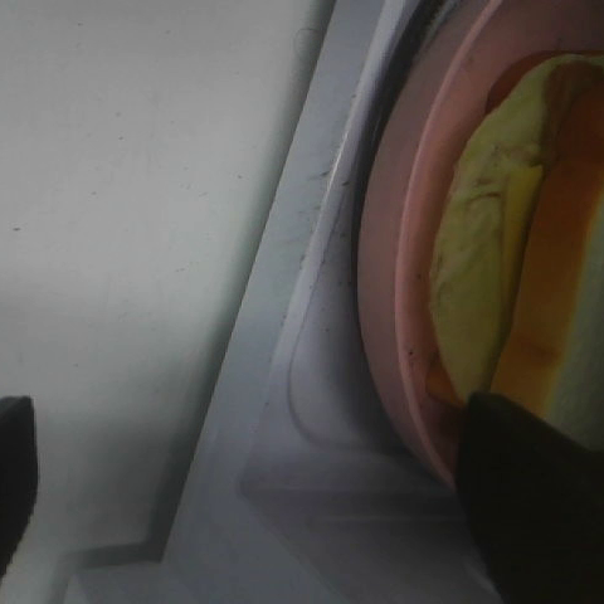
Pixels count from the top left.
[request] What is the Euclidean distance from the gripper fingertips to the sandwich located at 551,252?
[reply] 14.9 centimeters
